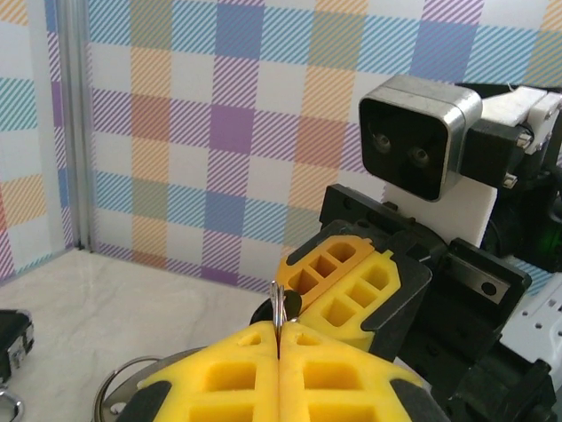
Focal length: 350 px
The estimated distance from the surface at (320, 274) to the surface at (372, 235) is 1.2 inches.
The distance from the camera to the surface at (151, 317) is 22.4 inches.
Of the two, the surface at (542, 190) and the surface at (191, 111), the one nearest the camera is the surface at (542, 190).
